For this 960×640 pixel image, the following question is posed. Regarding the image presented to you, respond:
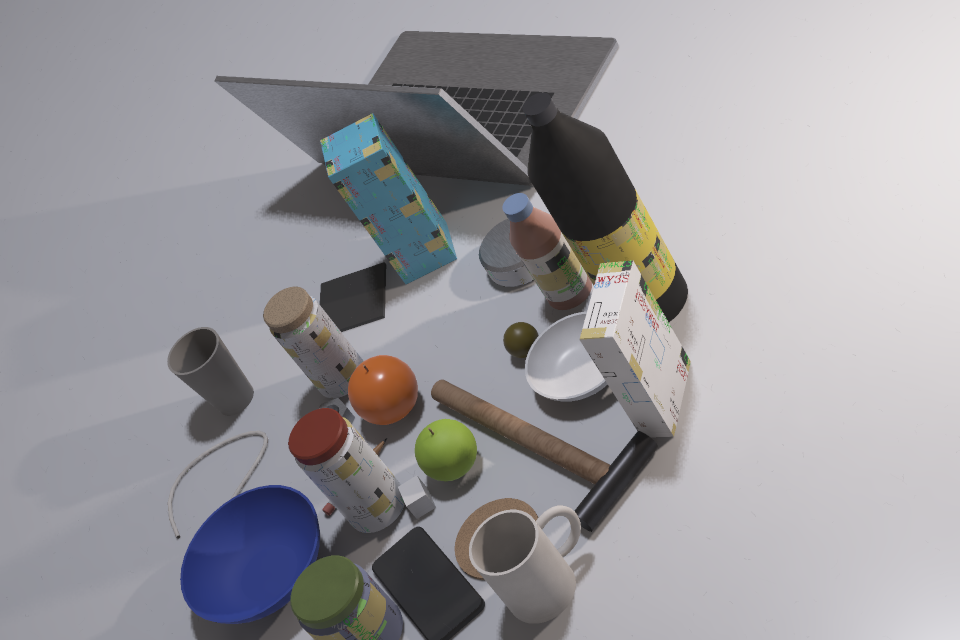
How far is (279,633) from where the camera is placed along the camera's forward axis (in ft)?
6.026

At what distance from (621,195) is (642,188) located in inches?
10.70

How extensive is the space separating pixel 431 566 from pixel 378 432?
0.218 meters

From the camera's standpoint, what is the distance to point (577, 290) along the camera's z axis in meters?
1.935

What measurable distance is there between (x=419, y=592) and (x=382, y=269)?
0.484 m

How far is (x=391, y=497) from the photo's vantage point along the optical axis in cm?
184.5

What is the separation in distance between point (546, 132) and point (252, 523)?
1.846 ft

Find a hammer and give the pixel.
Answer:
[557, 450]

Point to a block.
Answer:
(416, 497)

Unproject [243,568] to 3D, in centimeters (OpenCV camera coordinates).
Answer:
(-25.9, 27.2, 191.1)

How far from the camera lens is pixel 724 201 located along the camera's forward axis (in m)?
1.950

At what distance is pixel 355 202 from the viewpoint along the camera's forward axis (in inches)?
78.42

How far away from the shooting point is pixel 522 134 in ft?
7.063

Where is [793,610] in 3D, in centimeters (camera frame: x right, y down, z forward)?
(28.5, 26.4, 158.9)

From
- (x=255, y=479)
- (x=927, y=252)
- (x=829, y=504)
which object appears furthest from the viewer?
(x=255, y=479)

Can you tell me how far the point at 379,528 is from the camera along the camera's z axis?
1.855 meters

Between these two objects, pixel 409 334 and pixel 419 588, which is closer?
pixel 419 588

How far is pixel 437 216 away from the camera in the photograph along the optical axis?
208.8 cm

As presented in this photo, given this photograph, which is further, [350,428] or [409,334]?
[409,334]
